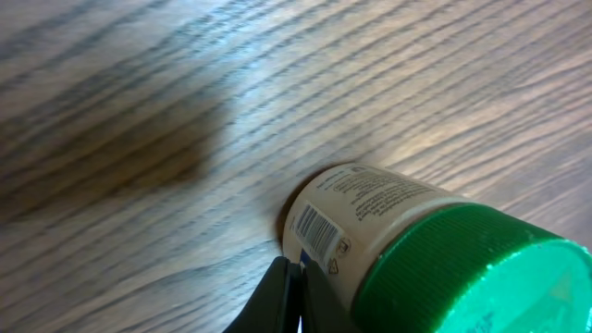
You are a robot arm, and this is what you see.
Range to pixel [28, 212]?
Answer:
4.0 inches
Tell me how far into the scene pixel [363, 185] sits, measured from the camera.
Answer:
4.2 inches
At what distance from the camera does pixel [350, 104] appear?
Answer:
5.3 inches
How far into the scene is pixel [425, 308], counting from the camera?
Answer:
2.4 inches
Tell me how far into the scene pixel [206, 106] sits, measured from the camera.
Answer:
4.5 inches
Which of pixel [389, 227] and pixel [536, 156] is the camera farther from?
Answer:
pixel [536, 156]
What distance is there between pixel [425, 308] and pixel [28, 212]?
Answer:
4.9 inches
